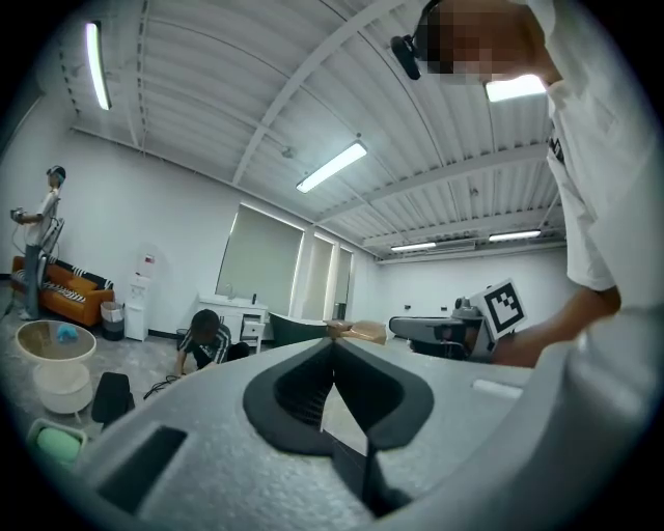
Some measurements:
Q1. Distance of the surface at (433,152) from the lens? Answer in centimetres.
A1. 156.0

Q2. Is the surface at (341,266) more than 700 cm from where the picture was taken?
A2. No.

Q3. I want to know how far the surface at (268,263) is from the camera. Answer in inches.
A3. 122.5

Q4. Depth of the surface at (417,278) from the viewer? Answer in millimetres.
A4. 4752

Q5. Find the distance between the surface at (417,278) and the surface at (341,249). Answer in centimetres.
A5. 266.3

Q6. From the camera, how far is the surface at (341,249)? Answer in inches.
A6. 187.0

